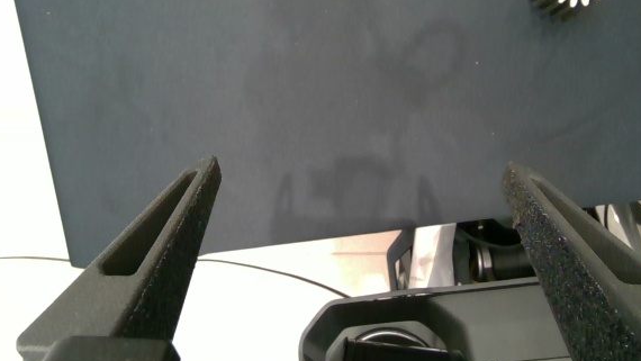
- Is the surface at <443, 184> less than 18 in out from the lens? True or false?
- True.
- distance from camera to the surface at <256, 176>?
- 11.3 in.
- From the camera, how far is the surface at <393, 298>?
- 12.6 in.
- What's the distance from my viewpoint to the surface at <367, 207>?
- 11.2 in.
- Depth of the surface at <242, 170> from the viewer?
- 11.3 in.
